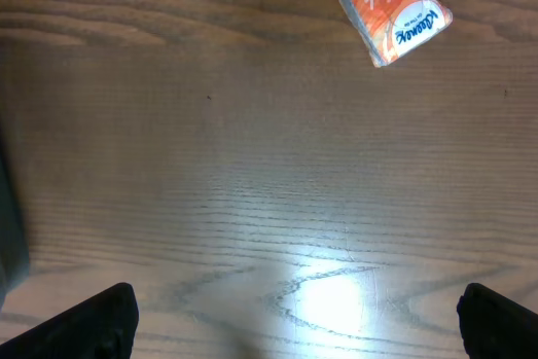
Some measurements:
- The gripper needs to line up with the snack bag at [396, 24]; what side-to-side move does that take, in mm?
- Right by 66 mm
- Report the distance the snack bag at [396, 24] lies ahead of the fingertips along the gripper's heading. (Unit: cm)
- 16.6 cm
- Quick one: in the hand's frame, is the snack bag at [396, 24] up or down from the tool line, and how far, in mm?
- Up by 72 mm
